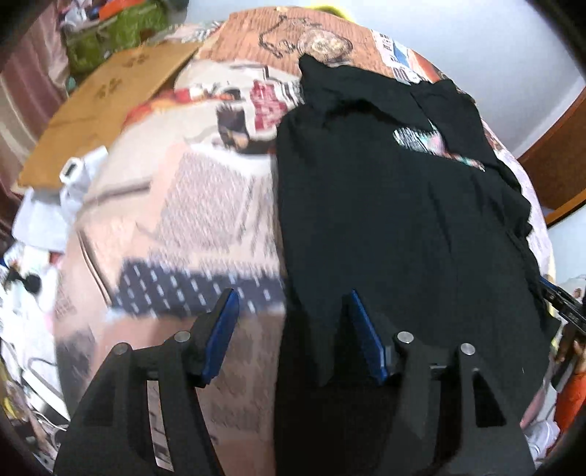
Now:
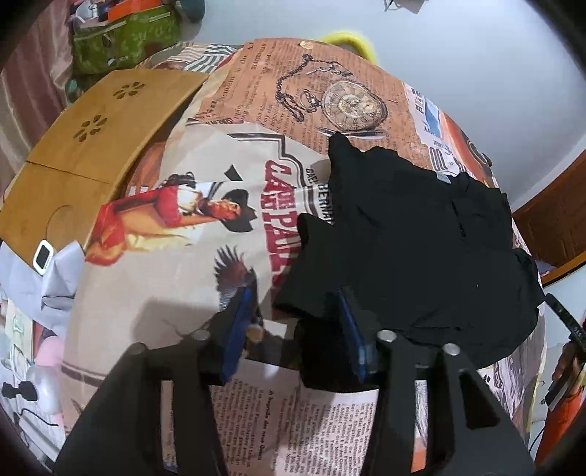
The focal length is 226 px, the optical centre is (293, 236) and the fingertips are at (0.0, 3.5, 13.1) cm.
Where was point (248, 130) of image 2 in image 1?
[238, 63]
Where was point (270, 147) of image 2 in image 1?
[256, 72]
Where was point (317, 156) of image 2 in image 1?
[294, 77]
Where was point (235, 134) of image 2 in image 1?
[229, 66]
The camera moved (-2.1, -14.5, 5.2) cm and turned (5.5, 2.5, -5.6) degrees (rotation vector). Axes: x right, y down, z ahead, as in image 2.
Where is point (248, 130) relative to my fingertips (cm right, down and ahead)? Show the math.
Match in image 1: (238, 63)
Lens distortion: too large to triangulate
Estimated depth ≈ 28.6 cm
Right of the camera ≈ -6.3 cm
Down from the camera ≈ -14.9 cm
Offset = (right, down, depth) - fingertips = (-6.3, -14.9, 28.6) - (0.0, 3.5, 13.1) = (-6.3, -18.4, 15.5) cm
Between the fingers? no
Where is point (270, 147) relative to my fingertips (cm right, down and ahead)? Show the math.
Match in image 1: (256, 72)
Lens distortion: too large to triangulate
Estimated depth ≈ 29.7 cm
Right of the camera ≈ -3.2 cm
Down from the camera ≈ -12.6 cm
Offset = (right, down, depth) - fingertips = (-3.2, -12.6, 29.7) - (0.0, 3.5, 13.1) = (-3.2, -16.1, 16.6) cm
Between the fingers? no
